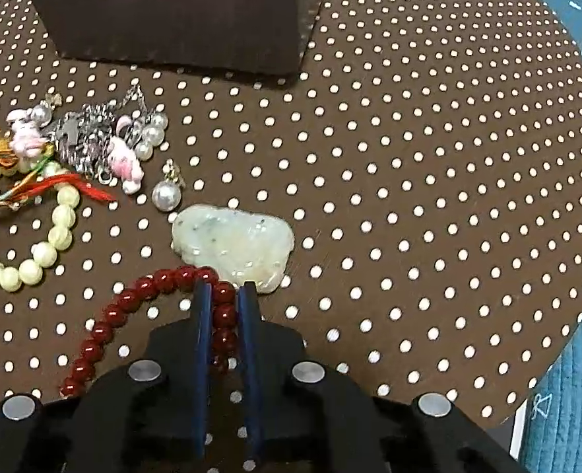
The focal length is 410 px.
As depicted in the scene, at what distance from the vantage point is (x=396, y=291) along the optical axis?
0.15 meters

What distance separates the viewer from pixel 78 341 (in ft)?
0.42

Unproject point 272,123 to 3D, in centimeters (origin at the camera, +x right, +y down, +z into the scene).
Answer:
(-0.8, -5.1, 17.8)

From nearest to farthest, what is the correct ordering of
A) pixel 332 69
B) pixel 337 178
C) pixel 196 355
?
pixel 196 355 → pixel 337 178 → pixel 332 69

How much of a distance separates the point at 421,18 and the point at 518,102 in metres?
0.08

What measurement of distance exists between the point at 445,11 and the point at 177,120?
0.19m

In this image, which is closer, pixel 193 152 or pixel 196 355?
pixel 196 355

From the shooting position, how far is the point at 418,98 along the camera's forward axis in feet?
0.62

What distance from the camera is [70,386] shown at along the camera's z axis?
114 millimetres

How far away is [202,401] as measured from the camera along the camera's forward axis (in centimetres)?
7.4

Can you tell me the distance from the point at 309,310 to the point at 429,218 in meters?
0.06

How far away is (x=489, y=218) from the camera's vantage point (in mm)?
162

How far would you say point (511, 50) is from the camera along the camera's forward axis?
216 mm

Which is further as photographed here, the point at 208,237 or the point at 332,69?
the point at 332,69

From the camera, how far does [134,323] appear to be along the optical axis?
0.14 m

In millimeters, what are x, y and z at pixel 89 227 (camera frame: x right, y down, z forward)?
(-80, -2, 149)

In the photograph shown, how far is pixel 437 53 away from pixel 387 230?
123 mm

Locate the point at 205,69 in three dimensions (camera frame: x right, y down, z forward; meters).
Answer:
(-0.042, -0.084, 0.190)

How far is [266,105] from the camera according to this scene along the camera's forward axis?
0.18m

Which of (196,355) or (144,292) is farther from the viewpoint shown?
(144,292)

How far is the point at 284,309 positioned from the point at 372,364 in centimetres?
3.6

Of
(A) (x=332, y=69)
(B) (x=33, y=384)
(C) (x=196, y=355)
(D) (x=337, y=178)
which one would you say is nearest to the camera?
(C) (x=196, y=355)

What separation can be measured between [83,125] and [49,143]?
20 mm
